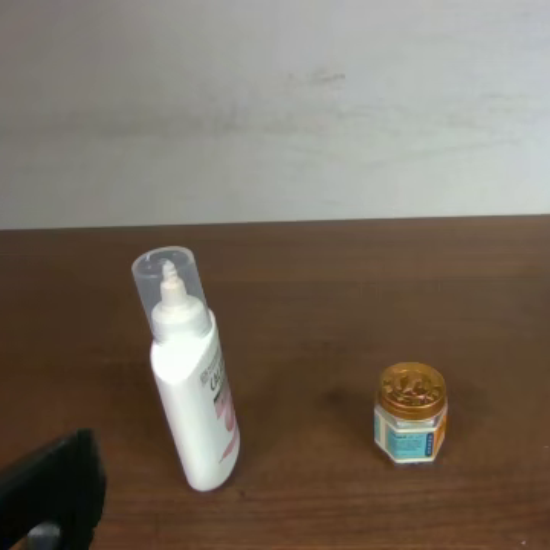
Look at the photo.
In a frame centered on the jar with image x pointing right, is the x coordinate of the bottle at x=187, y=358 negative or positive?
negative
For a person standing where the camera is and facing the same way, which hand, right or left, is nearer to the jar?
right
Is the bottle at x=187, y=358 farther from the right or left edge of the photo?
right
